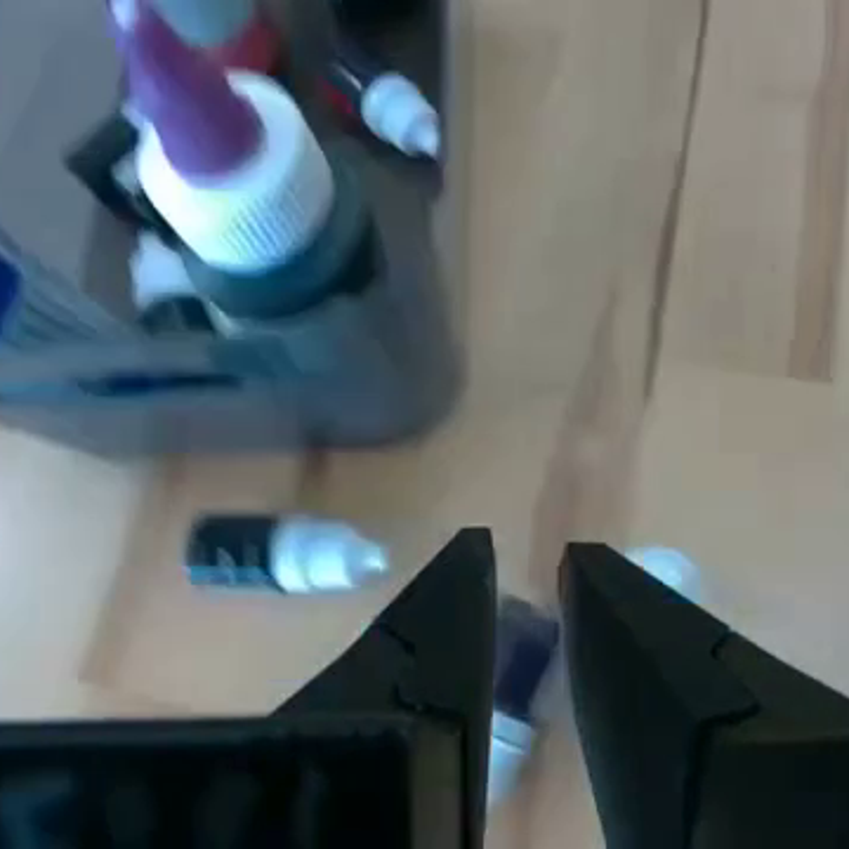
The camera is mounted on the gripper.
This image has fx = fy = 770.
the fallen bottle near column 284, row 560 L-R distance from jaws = left by 5 centimetres
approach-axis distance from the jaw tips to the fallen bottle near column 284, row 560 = 6 centimetres
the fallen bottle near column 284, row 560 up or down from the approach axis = down
